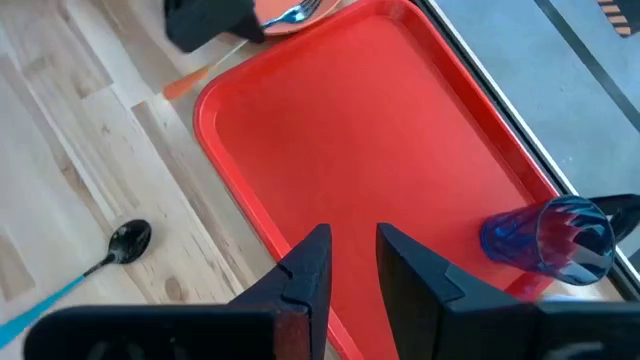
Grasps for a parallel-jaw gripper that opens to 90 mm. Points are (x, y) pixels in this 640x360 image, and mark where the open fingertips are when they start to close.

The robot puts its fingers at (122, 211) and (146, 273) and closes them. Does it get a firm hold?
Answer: Yes

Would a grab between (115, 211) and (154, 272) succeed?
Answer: Yes

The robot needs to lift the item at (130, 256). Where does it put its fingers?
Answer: [[122, 218], [147, 264]]

